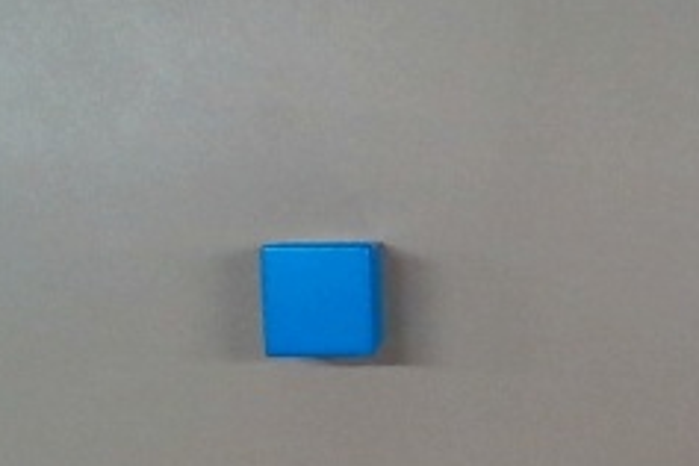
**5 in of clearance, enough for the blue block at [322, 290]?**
yes

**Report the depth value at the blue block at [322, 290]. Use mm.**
505

